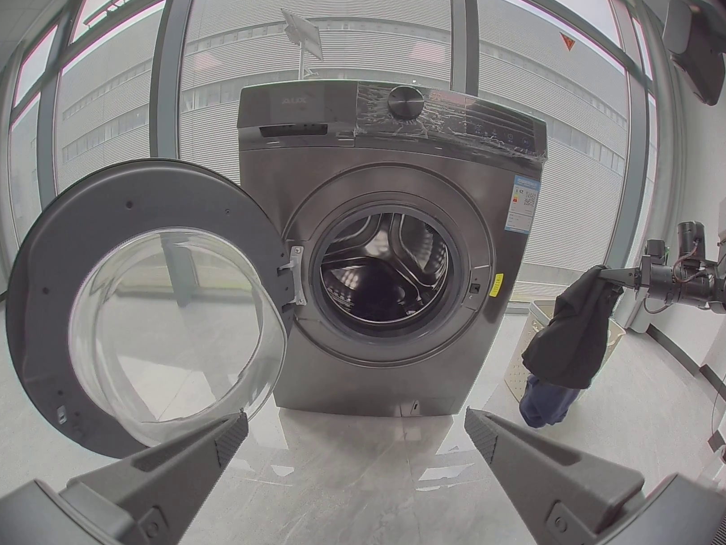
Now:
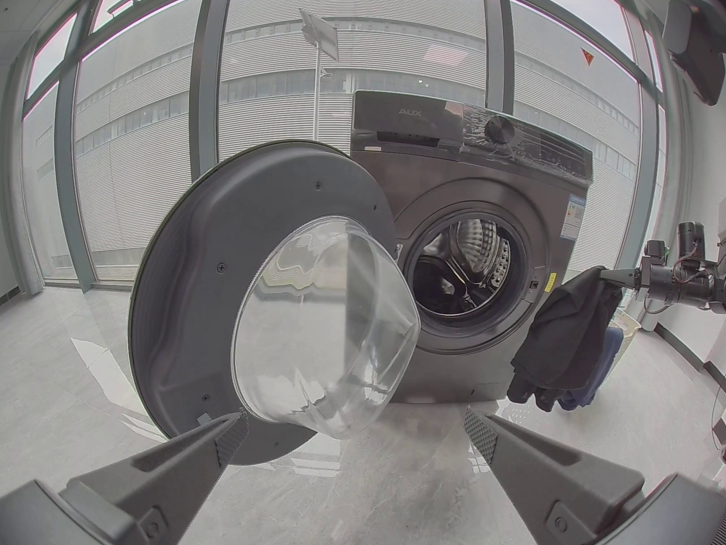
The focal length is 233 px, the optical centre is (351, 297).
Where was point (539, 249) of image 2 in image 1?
[477, 246]
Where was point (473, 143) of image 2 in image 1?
[370, 124]
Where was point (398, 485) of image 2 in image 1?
[318, 502]
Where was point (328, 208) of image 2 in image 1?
[153, 222]
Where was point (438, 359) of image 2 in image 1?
[367, 371]
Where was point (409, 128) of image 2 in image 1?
[293, 118]
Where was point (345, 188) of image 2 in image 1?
[170, 199]
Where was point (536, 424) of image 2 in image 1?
hidden
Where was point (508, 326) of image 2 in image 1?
[449, 334]
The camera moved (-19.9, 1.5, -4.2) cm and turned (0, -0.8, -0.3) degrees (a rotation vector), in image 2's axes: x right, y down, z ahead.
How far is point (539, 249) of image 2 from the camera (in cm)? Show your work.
Same point in image 1: (477, 246)
Lens distortion: too large to triangulate
Depth ~ 47.1 cm
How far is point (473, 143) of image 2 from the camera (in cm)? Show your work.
Same point in image 1: (370, 124)
Lens distortion: too large to triangulate
Depth ~ 37.0 cm
